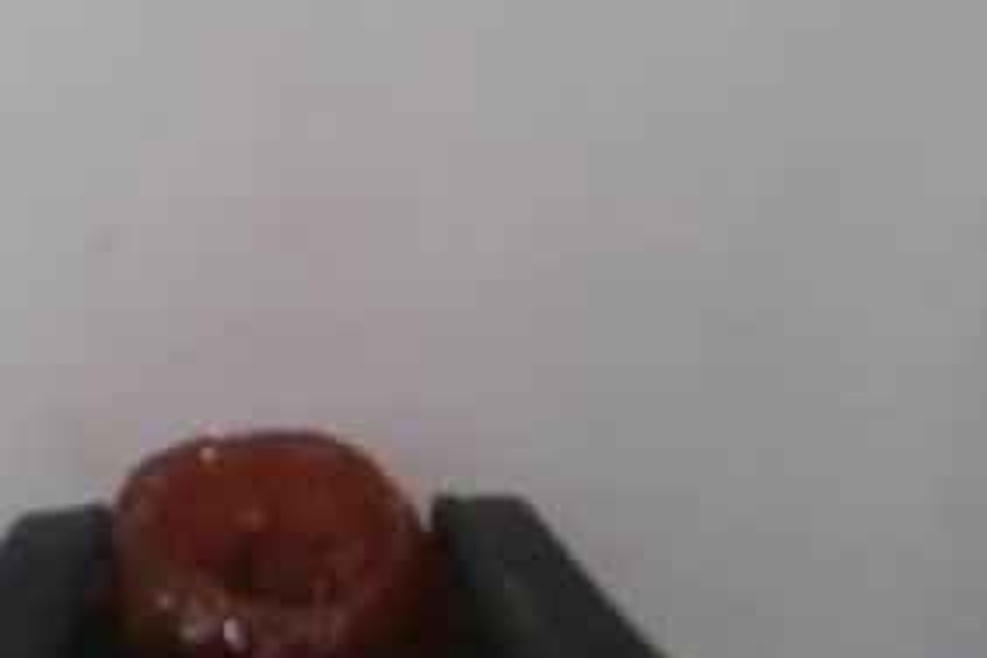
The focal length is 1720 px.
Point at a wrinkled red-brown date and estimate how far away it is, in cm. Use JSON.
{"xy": [271, 558], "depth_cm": 10.7}
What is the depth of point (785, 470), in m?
0.12
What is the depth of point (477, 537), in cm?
10.8
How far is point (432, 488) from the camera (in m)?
0.12
